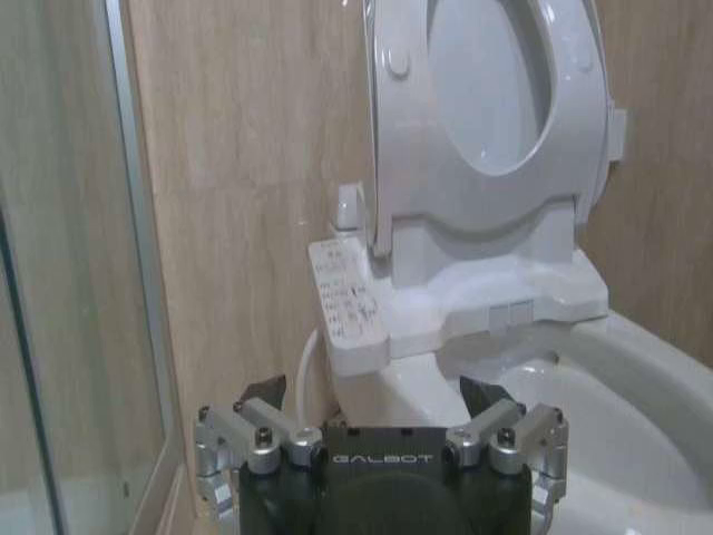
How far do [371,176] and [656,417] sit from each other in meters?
0.437

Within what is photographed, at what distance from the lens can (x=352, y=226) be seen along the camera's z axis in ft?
2.250

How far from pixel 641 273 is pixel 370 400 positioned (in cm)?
74.1

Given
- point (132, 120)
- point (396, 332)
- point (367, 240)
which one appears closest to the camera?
point (396, 332)

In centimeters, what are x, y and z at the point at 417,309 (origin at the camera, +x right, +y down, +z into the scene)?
(8.6, 4.1, 54.5)

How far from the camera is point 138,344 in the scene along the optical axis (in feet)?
2.472

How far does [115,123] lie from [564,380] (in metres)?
0.889

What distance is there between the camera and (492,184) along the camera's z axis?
55.2 cm

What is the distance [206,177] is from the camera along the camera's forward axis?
77.8 centimetres

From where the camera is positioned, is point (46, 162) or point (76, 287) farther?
point (76, 287)

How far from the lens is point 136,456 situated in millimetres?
759

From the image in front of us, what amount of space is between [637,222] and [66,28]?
47.08 inches

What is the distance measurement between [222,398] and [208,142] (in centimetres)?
44.4

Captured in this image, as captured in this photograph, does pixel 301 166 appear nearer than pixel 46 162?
No

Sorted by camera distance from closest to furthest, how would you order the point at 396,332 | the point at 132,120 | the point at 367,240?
the point at 396,332, the point at 367,240, the point at 132,120

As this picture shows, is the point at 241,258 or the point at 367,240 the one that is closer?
the point at 367,240

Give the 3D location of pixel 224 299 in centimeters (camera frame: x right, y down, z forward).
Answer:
(-31.4, 4.6, 83.6)

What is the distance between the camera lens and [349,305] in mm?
448

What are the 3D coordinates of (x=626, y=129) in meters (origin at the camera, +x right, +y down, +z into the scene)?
(0.641, -0.258, 0.860)

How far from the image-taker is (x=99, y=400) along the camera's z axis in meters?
0.685

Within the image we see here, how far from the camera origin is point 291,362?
2.944 ft

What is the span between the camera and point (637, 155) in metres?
0.841

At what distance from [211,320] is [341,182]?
1.267 ft
